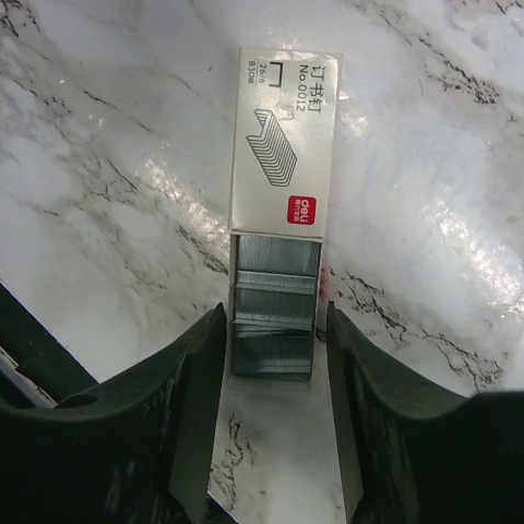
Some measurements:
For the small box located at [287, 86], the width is 3 centimetres.
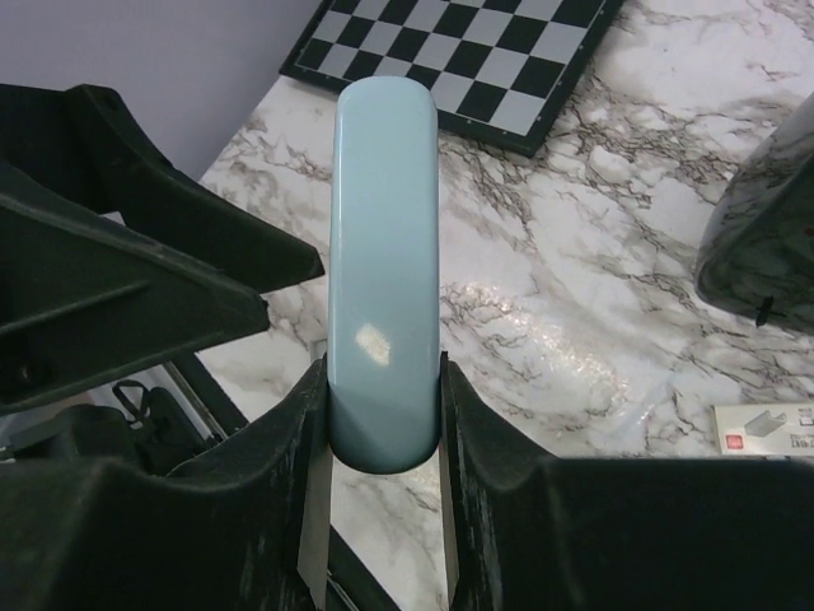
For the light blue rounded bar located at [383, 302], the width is 3 centimetres.
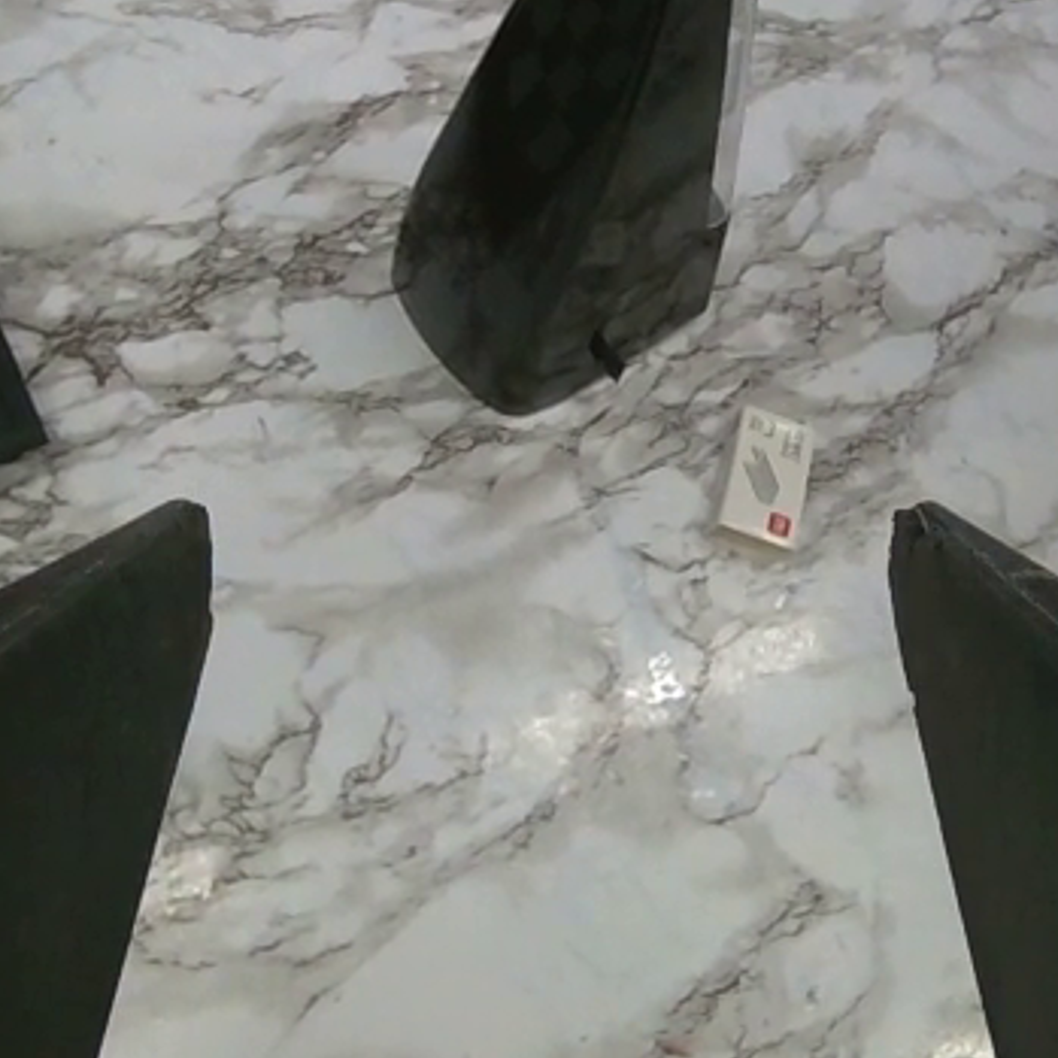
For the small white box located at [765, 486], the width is 3 centimetres.
